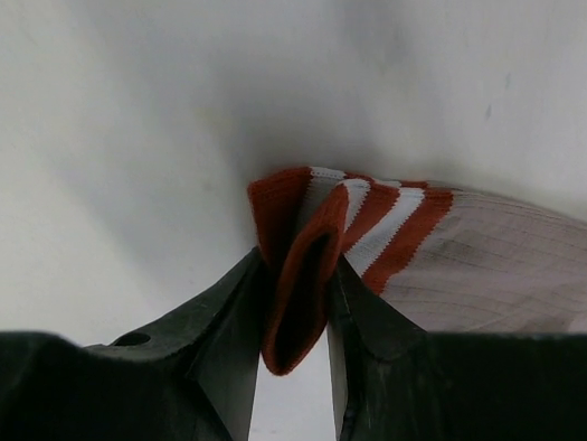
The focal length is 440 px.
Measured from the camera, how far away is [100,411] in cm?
4.5

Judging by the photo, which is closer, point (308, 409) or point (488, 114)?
point (488, 114)

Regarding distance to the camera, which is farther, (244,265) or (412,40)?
(244,265)

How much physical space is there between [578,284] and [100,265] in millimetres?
179

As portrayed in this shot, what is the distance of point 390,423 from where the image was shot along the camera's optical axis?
0.049 m

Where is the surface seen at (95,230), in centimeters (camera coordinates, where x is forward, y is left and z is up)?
(13.6, 6.0, -0.3)

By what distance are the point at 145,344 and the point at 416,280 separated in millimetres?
114

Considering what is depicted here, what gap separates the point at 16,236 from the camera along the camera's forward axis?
0.444 ft

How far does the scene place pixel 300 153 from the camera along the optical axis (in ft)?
0.397

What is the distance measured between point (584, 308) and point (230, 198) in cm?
15.4

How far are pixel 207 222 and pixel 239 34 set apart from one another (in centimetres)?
6.0

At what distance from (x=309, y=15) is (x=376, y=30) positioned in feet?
0.052

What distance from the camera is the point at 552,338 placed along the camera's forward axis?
0.034 metres

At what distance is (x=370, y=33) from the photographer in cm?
9.8

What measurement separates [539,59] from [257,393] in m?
0.192

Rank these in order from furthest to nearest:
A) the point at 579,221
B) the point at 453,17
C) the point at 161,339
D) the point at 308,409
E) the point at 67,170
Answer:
the point at 308,409 > the point at 579,221 > the point at 67,170 > the point at 453,17 > the point at 161,339

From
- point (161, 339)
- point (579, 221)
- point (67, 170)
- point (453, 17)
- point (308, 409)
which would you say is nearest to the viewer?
point (161, 339)

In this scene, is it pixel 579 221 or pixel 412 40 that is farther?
pixel 579 221

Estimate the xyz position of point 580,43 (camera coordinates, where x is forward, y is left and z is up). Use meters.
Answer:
(0.103, -0.071, 0.044)

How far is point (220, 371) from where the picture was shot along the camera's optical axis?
0.082 metres

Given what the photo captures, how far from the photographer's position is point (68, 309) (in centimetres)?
16.3

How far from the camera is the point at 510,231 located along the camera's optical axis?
0.490ft

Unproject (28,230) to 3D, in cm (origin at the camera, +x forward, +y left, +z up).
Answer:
(13.4, 7.9, -0.3)
